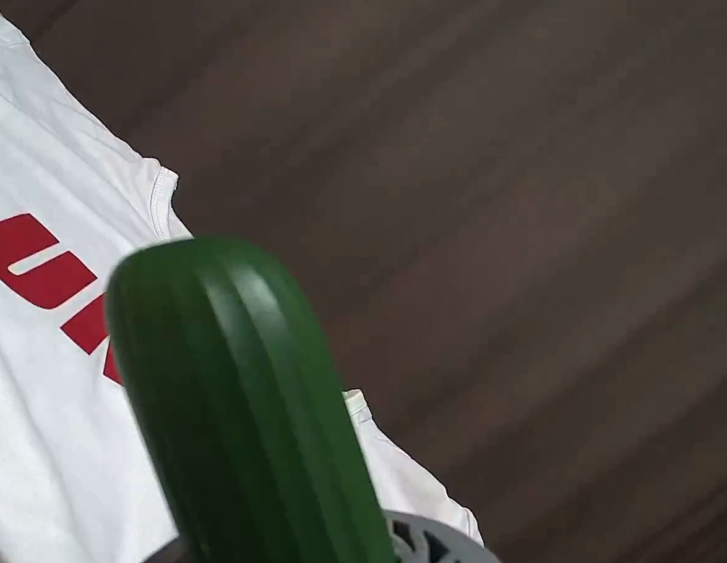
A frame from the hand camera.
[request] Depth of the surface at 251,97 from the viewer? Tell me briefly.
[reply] About 97.9 cm from the camera.
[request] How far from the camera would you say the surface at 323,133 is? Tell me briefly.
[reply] 100.4 cm, roughly.
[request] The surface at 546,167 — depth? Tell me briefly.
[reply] 103.8 cm from the camera.
